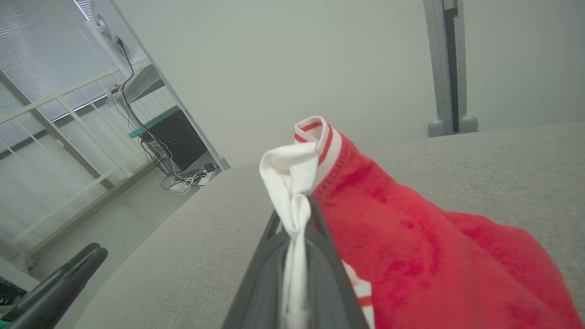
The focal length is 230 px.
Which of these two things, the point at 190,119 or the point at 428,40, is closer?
the point at 428,40

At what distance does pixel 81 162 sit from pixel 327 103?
2.460 meters

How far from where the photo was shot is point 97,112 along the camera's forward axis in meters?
2.107

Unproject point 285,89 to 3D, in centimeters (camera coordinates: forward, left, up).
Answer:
(74.0, 2.0, 30.7)

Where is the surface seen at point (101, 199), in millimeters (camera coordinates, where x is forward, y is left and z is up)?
(2086, 1802, -165)

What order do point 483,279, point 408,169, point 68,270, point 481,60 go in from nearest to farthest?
point 483,279, point 68,270, point 408,169, point 481,60

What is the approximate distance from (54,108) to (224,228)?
2557mm

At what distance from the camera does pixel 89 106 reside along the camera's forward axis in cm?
206.7

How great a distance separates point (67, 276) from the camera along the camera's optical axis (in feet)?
0.622

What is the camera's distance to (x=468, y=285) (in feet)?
0.430

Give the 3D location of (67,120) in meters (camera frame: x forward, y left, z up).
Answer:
(1.952, 2.022, 0.562)

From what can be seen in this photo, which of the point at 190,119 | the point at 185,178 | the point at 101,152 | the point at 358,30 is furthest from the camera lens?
the point at 101,152

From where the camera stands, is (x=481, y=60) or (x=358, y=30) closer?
(x=481, y=60)

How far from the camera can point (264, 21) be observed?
63.7cm

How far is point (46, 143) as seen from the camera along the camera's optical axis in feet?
6.079

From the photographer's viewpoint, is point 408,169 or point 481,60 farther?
point 481,60

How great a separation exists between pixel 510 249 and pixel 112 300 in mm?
554

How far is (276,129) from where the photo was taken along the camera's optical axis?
0.861 meters

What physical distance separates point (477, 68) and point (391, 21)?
0.216 meters

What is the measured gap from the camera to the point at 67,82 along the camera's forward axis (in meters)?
1.914

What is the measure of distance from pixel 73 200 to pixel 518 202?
9.246ft

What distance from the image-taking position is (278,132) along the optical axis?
2.850 feet

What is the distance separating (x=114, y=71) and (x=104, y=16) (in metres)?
1.206
